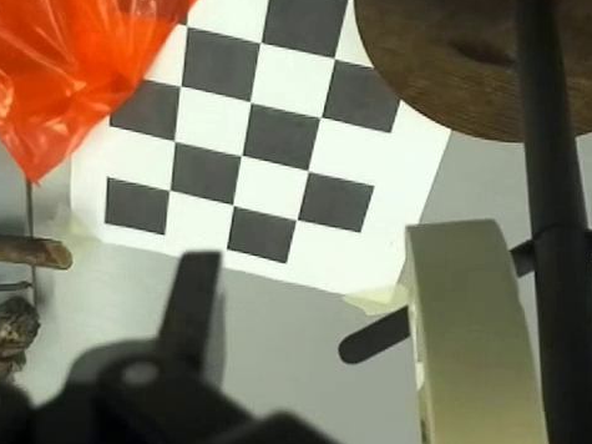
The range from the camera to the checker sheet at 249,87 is 50 centimeters.
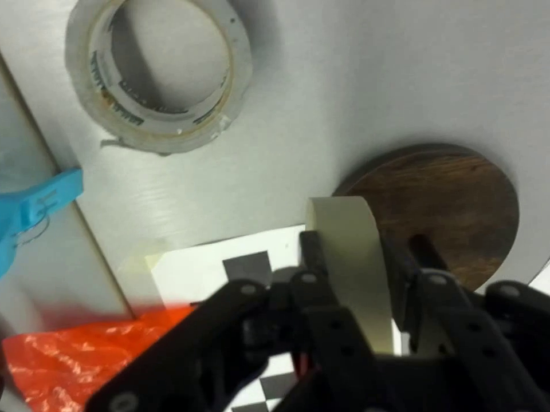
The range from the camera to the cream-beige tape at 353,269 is 16 centimeters.
